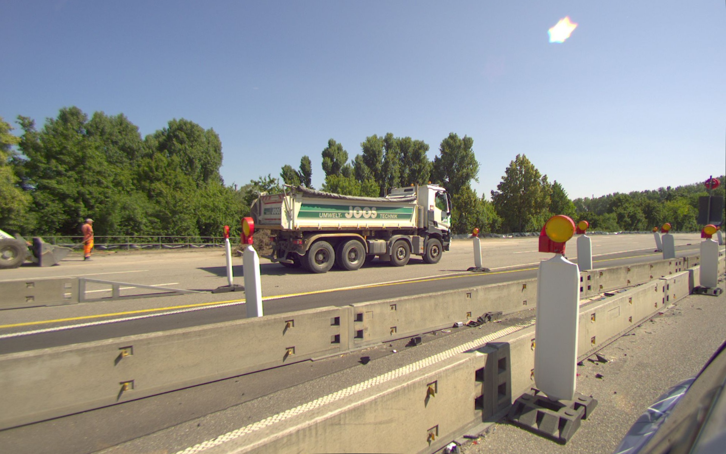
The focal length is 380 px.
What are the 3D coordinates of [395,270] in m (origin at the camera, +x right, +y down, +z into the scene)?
(1.33, 1.63, 13.25)

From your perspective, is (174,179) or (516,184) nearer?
(174,179)

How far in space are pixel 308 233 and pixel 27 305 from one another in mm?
7562

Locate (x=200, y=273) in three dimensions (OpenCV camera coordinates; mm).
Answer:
(-5047, 1572, 12028)

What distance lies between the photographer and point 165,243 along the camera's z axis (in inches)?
1077

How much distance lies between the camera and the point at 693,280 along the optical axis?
26.9 ft

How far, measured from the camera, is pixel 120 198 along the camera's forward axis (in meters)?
29.9

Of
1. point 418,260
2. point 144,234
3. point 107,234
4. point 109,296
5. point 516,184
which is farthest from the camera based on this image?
point 516,184

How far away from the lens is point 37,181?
24900 millimetres

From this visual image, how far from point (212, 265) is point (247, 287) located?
5861 millimetres

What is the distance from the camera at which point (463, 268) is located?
1430cm

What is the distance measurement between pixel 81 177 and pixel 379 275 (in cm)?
2549

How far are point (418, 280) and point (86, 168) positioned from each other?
88.3ft

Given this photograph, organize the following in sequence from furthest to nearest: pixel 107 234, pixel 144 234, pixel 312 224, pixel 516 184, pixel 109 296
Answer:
pixel 516 184, pixel 144 234, pixel 107 234, pixel 312 224, pixel 109 296

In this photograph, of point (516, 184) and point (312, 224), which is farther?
point (516, 184)

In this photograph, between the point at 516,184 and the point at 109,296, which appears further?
the point at 516,184

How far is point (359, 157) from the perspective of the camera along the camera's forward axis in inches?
3133

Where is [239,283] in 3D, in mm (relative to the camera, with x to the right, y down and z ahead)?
(-3250, 1600, 10255)

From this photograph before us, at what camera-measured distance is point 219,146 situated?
67576 mm

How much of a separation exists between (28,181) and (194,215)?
34.8 ft

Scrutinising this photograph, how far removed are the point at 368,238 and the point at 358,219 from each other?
94cm

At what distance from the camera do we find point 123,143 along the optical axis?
52894mm

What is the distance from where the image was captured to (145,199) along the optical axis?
31499 mm
